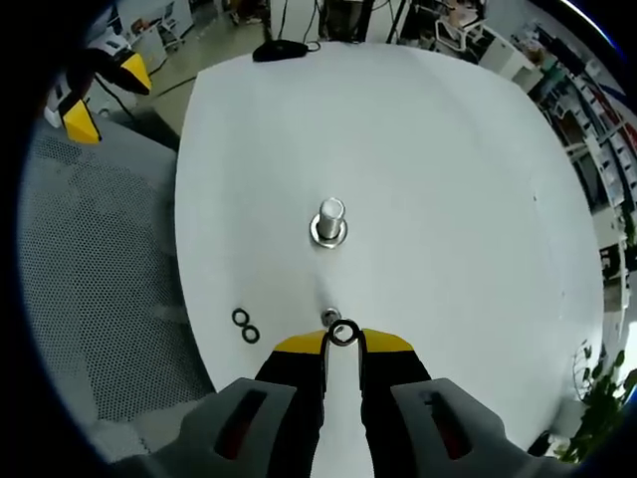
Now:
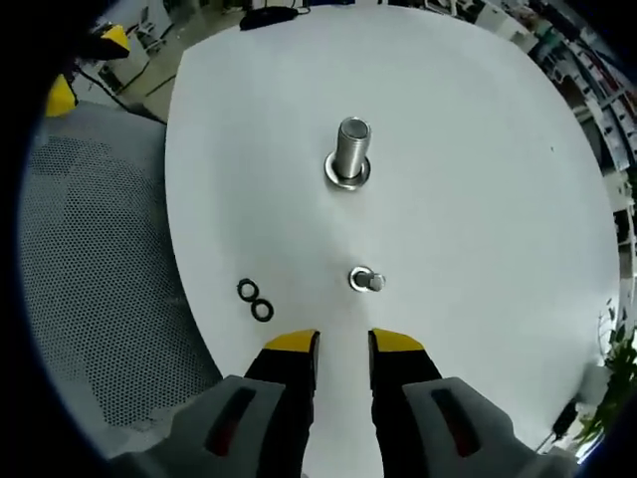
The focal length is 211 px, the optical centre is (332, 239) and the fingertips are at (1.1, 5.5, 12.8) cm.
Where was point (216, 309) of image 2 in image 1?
[213, 328]
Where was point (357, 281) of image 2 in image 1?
[328, 320]
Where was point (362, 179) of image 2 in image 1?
[341, 239]
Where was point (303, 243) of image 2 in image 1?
[288, 285]
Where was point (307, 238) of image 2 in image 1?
[291, 281]
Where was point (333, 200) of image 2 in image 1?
[315, 254]
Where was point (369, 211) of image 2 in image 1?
[345, 266]
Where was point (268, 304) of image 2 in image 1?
[255, 330]
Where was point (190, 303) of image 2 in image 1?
[189, 318]
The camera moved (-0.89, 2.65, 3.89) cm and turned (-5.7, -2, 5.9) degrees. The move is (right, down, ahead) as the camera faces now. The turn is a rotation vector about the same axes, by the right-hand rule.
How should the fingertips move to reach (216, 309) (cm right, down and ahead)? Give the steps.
Same point in image 1: (213, 328)
Lens distortion: too large to triangulate
Estimated depth: about 15.9 cm
Right of the camera: about -10.3 cm
Down from the camera: about 6.2 cm
From the fingertips = (right, down, depth) - fingertips = (-10.3, 6.2, 15.9) - (1.1, 5.5, 12.8) = (-11.4, 0.7, 3.1) cm
Between the fingers? no
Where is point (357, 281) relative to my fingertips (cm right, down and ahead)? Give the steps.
Same point in image 1: (328, 320)
Lens distortion: too large to triangulate
Estimated depth: about 15.9 cm
Right of the camera = (x - centre x) * depth / focal length = (357 - 332) * 15.9 / 211 = 1.9 cm
Down from the camera = (y - centre y) * depth / focal length = (281 - 239) * 15.9 / 211 = 3.2 cm
From the fingertips = (right, down, depth) - fingertips = (1.9, 3.2, 15.9) - (1.1, 5.5, 12.8) = (0.8, -2.3, 3.1) cm
Between the fingers? no
